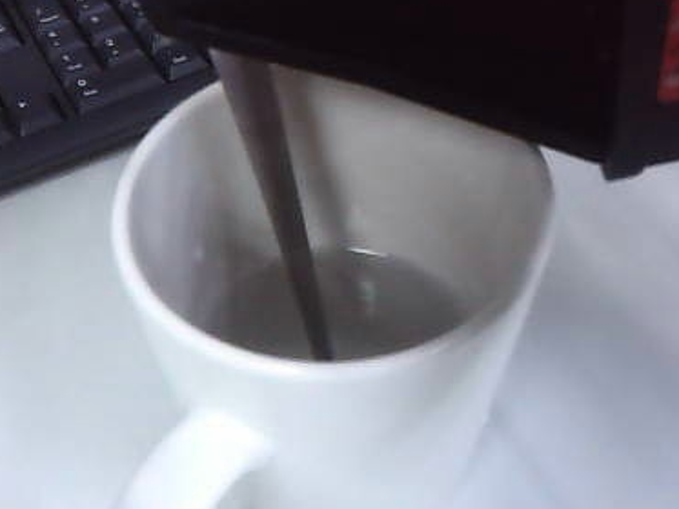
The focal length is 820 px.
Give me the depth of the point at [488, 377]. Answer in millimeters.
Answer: 161 mm
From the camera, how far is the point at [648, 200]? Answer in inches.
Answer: 12.7 in
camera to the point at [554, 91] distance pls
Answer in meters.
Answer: 0.140 m
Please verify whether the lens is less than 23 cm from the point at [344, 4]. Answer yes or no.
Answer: yes
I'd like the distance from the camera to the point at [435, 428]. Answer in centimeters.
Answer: 16.0 cm
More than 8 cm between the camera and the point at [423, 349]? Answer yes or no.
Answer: yes
